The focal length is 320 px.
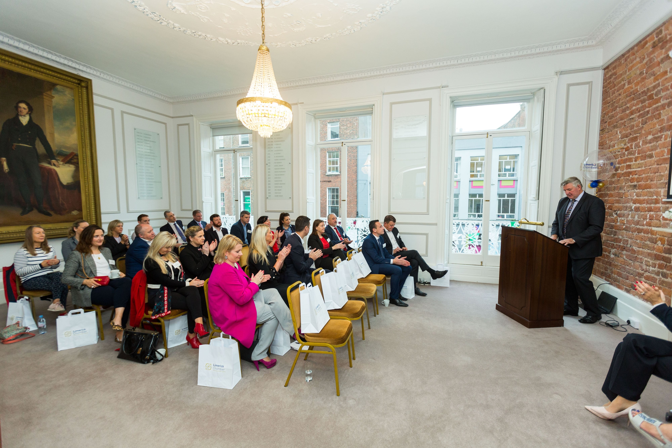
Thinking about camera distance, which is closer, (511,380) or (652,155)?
(511,380)

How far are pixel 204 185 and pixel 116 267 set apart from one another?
3.69m

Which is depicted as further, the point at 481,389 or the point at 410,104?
the point at 410,104

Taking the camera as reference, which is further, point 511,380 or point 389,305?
point 389,305

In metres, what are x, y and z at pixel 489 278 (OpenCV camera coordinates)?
(2.78, 0.99, 5.70)

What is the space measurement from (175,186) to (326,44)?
16.1 ft

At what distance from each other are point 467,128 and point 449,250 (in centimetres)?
231

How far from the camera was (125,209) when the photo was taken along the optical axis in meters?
6.45

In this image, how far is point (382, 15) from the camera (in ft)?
13.4

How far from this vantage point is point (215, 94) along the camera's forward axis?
6949 millimetres

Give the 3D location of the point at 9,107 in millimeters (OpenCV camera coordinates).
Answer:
(-4735, -1698, 4574)

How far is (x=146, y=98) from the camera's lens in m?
6.82

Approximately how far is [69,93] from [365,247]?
18.5ft

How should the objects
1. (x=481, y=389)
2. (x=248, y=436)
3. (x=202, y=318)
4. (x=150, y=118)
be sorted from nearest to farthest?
(x=248, y=436) → (x=481, y=389) → (x=202, y=318) → (x=150, y=118)

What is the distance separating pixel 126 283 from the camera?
131 inches

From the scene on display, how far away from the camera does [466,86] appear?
5.40 meters

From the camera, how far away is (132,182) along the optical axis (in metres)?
6.57

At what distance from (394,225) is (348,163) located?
6.11 feet

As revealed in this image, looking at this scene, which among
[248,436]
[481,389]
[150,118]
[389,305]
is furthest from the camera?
[150,118]

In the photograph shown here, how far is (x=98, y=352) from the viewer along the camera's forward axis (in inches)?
124

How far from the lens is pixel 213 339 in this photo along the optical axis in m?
2.51

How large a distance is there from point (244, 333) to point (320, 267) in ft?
6.43

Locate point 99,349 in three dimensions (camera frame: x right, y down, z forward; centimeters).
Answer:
(-241, 128, 320)
